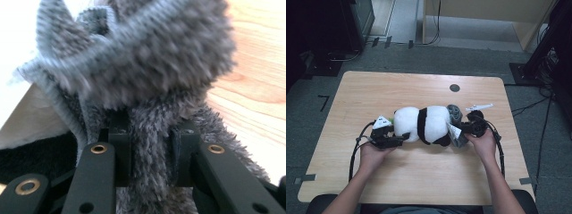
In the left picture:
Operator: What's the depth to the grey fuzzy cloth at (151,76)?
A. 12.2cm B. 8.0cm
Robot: B
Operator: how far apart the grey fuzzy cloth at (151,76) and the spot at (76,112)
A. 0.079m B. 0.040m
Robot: B
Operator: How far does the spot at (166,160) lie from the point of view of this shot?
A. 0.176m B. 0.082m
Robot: B
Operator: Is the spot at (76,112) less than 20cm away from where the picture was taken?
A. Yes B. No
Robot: A
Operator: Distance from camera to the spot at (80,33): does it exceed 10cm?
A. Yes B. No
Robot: B
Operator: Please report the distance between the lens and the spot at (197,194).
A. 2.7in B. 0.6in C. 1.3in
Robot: A
